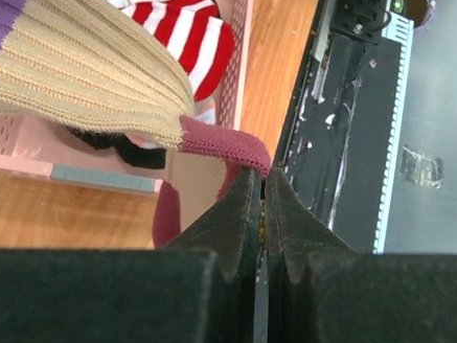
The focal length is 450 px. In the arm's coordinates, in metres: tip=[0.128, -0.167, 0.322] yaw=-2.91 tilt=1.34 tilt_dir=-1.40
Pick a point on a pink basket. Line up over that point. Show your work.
Pink basket: pixel (21, 144)
Where the gripper would land: (185, 278)
Gap right in the picture ~ -0.167 m
Gap up in the picture ~ 0.110 m
Picture right, in the arm's axes = (cos(yaw), sin(yaw)) = (cos(-2.91), sin(-2.91)) = (-0.973, -0.230)
Picture up, in the arm's axes = (-sin(yaw), cos(yaw)) = (0.230, -0.973)
Move = gap right * picture right + gap up * picture up = -0.167 * (-0.973, -0.230) + 0.110 * (0.230, -0.973) = (0.188, -0.069) m
New position = tip + move = (0.128, -0.167) + (0.188, -0.069) = (0.316, -0.236) m
Length of the move = sqrt(0.188**2 + (-0.069)**2) = 0.200 m
Already lined up (within 0.02 m)? 0.200 >= 0.02, so no
